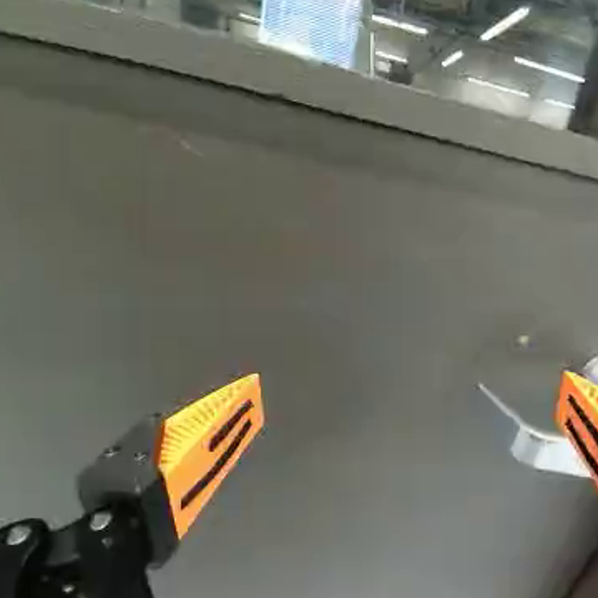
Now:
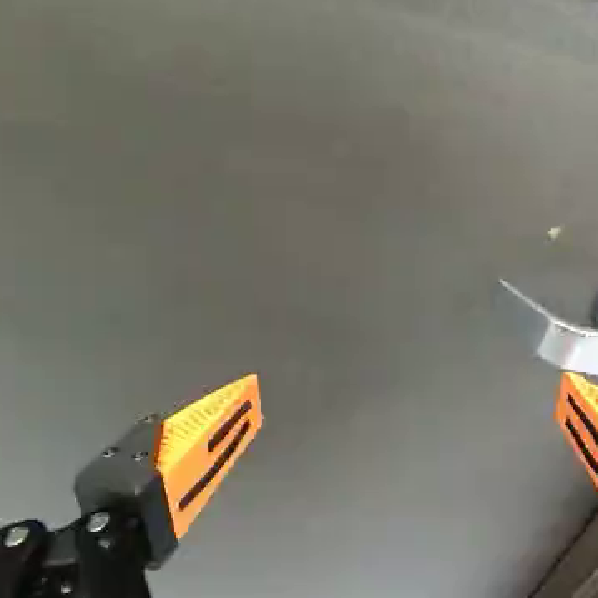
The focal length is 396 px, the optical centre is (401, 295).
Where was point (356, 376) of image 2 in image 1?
[353, 463]
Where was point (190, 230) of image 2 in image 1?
[212, 344]
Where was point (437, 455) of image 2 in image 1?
[427, 533]
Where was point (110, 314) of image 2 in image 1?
[133, 414]
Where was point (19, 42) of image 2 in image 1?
[77, 200]
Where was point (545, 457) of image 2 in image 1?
[527, 531]
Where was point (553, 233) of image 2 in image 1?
[522, 341]
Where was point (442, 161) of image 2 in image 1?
[427, 288]
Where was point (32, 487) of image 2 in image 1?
hidden
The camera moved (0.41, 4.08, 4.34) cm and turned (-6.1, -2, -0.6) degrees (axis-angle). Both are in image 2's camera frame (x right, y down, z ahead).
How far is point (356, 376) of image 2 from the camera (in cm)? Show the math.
Match in image 1: (353, 463)
Lens distortion: small
Corrected for the turn = (353, 463) rotated by (6.1, 2, 0.6) degrees = (367, 414)
Shift in y = 414 - 376 = 38 px
Pixels from centre = 414 - 295 = 119 px
Depth = (focal length * move down - pixels from centre * move ahead) / shift = (396 * 4.08 - 119 * 4.34) / 38 = (1615.68 - 516.46) / 38 = 1099.22 / 38 = 28.9 cm
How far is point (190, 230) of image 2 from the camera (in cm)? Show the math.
Match in image 1: (212, 344)
Lens distortion: small
Corrected for the turn = (212, 344) rotated by (6.1, 2, 0.6) degrees = (230, 299)
Shift in y = 299 - 230 = 69 px
Pixels from centre = 299 - 295 = 4 px
Depth = (focal length * move down - pixels from centre * move ahead) / shift = (396 * 4.08 - 4 * 4.34) / 69 = (1615.68 - 17.36) / 69 = 1598.32 / 69 = 23.2 cm
